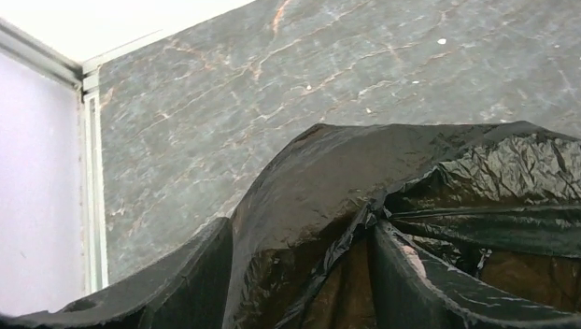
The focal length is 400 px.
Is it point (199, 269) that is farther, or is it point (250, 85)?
point (250, 85)

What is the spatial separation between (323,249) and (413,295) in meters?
0.065

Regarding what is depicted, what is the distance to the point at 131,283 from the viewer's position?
3.49 inches

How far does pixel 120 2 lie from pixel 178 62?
105 mm

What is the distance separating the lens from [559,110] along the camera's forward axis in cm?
38.4

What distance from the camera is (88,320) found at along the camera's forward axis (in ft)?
0.199

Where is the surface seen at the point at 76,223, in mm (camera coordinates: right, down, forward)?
(-307, 85, 583)

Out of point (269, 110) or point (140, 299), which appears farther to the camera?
point (269, 110)

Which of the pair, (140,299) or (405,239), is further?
(405,239)

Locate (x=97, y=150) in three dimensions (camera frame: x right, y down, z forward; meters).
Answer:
(-0.267, -0.020, 0.567)

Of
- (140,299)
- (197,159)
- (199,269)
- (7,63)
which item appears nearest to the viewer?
(140,299)

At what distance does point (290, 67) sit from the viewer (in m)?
0.498

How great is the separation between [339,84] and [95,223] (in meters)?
0.362

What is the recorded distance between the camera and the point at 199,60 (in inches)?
21.62

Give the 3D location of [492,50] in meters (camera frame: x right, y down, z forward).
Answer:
(0.214, -0.121, 0.421)

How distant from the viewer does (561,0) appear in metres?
0.411

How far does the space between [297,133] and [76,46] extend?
377 mm

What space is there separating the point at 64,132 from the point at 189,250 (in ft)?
1.958

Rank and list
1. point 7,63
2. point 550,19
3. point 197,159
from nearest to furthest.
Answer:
point 550,19, point 197,159, point 7,63

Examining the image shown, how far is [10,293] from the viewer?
46.8 cm

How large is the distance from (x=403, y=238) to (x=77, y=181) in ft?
1.993

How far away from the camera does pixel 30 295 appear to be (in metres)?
0.490

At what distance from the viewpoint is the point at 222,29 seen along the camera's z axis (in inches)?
21.62
